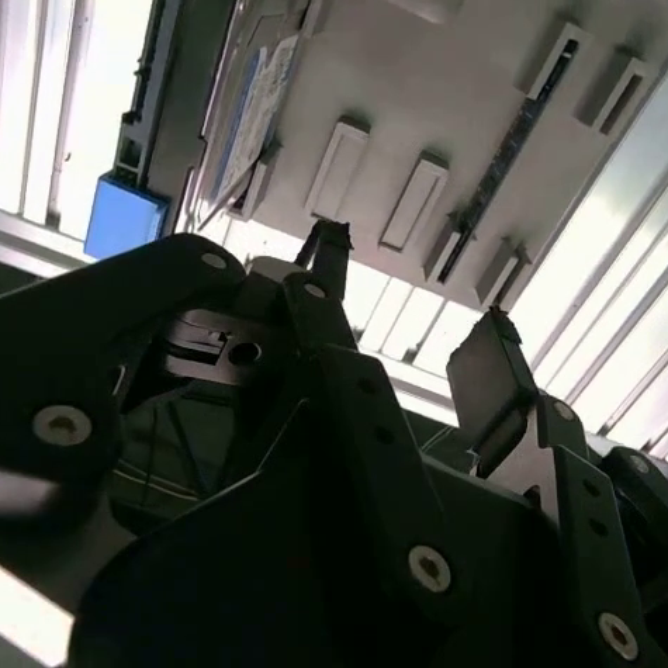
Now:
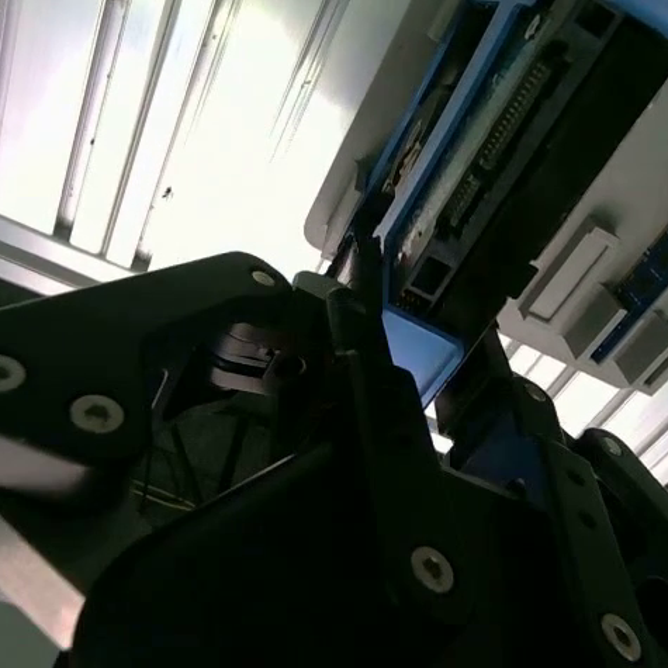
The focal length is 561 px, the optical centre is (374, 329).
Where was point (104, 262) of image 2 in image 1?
[22, 221]
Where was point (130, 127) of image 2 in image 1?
[26, 102]
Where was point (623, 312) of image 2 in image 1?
[457, 235]
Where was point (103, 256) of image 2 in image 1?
[20, 215]
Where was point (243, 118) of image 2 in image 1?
[117, 88]
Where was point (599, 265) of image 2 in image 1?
[434, 195]
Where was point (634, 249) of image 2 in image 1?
[470, 181]
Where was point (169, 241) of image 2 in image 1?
[73, 200]
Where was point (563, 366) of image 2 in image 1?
[434, 297]
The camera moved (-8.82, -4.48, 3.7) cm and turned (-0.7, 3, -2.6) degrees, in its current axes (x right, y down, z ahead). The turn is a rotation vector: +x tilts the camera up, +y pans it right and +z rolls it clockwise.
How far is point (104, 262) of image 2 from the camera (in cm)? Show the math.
Match in image 1: (22, 221)
Lens distortion: small
With the camera's turn undone = (22, 221) rotated by (0.7, -3, 2.6) degrees = (-16, 193)
Parallax in x = -16 - 104 = -120 px
Pixels from centre = -16 - 374 = -390 px
Depth = (focal length * move right - pixels from centre * move ahead) / parallax = (561 * (-8.82) - (-390) * 3.7) / (-120) = (-4948.02 - (-1443)) / (-120) = -3505.02 / (-120) = 29.2 cm
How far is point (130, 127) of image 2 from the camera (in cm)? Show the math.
Match in image 1: (26, 102)
Lens distortion: small
With the camera's turn undone = (26, 102) rotated by (0.7, -3, 2.6) degrees = (-7, 69)
Parallax in x = -7 - 130 = -137 px
Pixels from centre = -7 - 374 = -381 px
Depth = (focal length * move right - pixels from centre * move ahead) / parallax = (561 * (-8.82) - (-381) * 3.7) / (-137) = (-4948.02 - (-1409.7)) / (-137) = -3538.32 / (-137) = 25.8 cm
